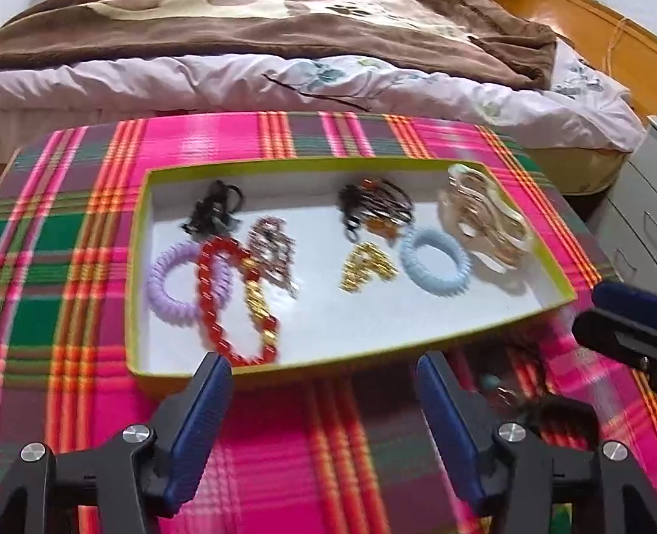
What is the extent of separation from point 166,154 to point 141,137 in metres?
0.043

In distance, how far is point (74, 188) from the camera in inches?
9.98

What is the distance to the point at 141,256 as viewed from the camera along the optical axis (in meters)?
0.203

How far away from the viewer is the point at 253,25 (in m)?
0.691

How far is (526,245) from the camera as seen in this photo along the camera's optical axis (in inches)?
9.88

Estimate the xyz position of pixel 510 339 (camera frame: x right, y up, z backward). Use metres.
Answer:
(0.126, -0.050, -0.235)

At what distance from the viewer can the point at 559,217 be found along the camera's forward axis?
34.5 centimetres

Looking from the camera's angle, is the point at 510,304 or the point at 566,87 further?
the point at 566,87

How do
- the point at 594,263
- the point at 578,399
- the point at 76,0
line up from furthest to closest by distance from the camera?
the point at 76,0, the point at 594,263, the point at 578,399

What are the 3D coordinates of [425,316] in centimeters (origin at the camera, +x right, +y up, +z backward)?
(6.2, -3.2, -23.4)

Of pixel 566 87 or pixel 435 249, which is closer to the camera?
pixel 435 249

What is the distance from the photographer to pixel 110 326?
192mm

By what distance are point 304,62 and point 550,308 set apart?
576 mm

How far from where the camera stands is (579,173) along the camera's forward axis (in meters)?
0.859

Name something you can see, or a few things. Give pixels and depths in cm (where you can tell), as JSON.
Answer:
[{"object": "gold chain", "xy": [361, 266]}, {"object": "red bead bracelet", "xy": [215, 303]}, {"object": "purple coil tie", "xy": [169, 285]}, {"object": "black tie", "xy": [212, 211]}, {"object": "blue coil tie", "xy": [435, 263]}, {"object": "tray", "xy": [135, 321], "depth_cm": 17.1}]

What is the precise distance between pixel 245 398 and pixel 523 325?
0.590 ft

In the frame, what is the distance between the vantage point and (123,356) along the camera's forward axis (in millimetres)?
182

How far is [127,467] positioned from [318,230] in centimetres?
21.5
